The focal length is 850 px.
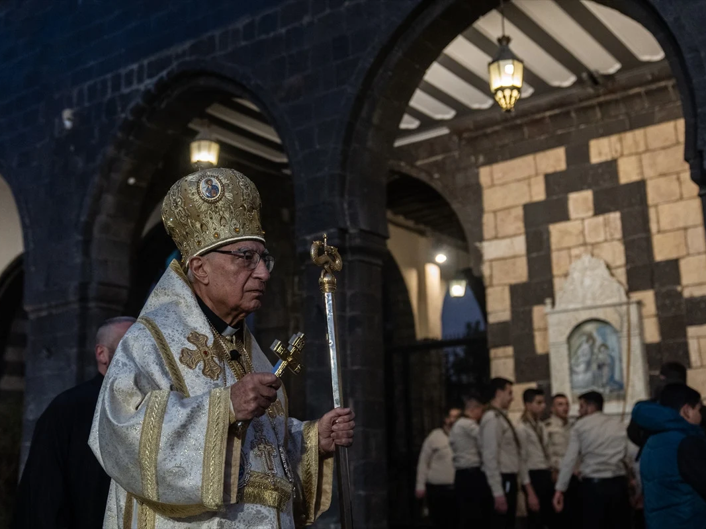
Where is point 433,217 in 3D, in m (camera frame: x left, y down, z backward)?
(-1.29, -0.74, -13.53)

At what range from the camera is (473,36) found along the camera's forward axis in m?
8.61

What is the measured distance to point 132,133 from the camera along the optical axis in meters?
8.28

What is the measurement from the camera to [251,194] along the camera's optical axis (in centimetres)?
251

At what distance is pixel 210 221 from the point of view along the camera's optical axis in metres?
2.40

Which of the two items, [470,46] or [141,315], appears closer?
[141,315]

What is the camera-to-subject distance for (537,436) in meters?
7.53

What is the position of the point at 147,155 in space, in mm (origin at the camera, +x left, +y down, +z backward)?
(2031, -1078, -8396)

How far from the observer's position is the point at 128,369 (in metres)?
2.15

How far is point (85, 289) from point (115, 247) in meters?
0.51

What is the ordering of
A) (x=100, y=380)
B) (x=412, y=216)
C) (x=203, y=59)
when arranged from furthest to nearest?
(x=412, y=216) → (x=203, y=59) → (x=100, y=380)

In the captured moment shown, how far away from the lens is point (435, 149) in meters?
10.9

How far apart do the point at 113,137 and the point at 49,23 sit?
6.49 feet

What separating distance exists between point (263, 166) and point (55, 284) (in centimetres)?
424

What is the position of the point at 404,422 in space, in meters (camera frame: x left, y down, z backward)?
(-0.68, 2.08, -11.12)

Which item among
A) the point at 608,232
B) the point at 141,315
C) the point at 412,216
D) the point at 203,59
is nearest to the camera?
the point at 141,315

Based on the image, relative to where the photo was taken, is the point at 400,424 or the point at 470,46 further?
the point at 400,424

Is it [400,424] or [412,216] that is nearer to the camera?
[400,424]

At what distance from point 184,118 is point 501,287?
421 centimetres

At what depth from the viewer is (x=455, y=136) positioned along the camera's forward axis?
35.2 feet

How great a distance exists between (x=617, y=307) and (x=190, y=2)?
5.38m

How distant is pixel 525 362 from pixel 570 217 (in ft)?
5.67

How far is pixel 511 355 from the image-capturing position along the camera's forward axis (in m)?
9.75
